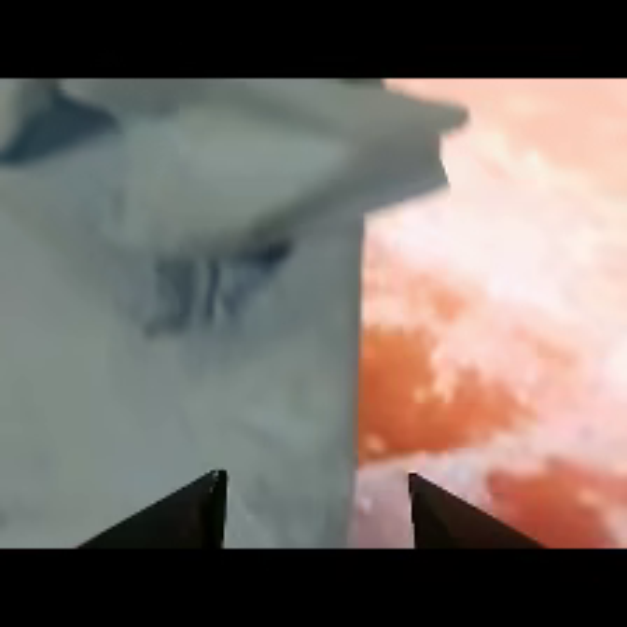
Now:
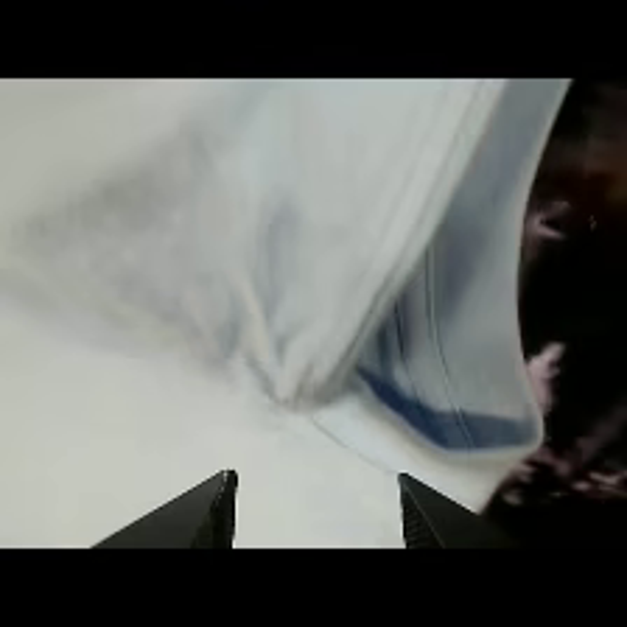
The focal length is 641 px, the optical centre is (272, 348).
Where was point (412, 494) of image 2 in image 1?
on the gripper
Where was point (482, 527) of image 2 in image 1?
on the gripper
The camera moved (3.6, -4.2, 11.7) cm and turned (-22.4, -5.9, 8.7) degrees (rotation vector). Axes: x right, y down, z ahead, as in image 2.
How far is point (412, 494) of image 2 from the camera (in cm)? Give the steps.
Same point in image 1: it moves with the camera, so can't triangulate
Estimated depth ≈ 17.3 cm
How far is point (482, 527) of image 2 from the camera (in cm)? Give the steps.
Same point in image 1: it moves with the camera, so can't triangulate
Estimated depth ≈ 14.8 cm
